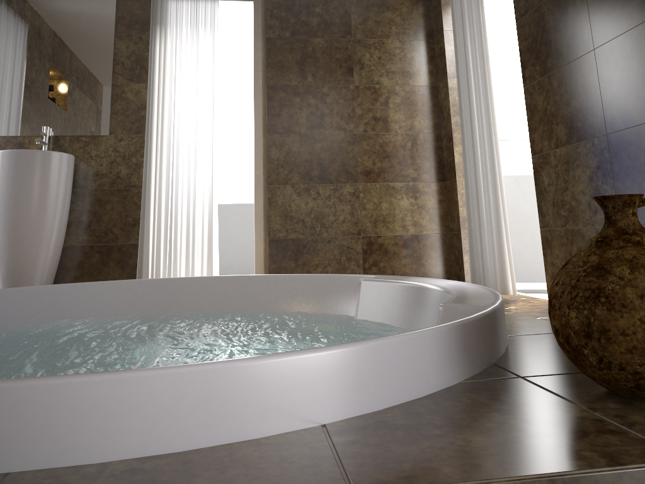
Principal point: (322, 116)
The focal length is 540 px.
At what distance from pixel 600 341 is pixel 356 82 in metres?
3.31

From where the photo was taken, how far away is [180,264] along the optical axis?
3.49 m

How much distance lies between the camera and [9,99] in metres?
3.59

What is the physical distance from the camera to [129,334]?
5.40 ft

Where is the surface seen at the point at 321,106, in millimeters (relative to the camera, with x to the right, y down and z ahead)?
(-7, -71, 3890)

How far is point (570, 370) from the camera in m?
0.88

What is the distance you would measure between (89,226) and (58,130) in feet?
2.20

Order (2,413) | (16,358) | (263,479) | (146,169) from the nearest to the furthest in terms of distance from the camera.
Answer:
(263,479)
(2,413)
(16,358)
(146,169)

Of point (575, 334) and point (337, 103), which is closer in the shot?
point (575, 334)

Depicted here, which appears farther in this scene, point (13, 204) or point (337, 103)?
point (337, 103)

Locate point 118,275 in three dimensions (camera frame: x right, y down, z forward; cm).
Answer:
(-130, 101, 346)

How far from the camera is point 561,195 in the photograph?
248cm

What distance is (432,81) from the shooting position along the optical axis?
4.05m

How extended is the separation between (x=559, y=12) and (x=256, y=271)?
8.08 feet

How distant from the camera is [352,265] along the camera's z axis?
367cm

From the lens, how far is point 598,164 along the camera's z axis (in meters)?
2.22

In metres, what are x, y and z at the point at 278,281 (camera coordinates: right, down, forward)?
(-0.18, 0.66, 2.19)

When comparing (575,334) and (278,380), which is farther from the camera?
(575,334)

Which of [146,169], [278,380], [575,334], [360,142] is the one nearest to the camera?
[278,380]

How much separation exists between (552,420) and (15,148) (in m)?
3.67

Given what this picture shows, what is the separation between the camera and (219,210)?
6.14m

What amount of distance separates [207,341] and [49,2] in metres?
3.12

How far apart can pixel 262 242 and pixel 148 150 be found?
0.98 meters
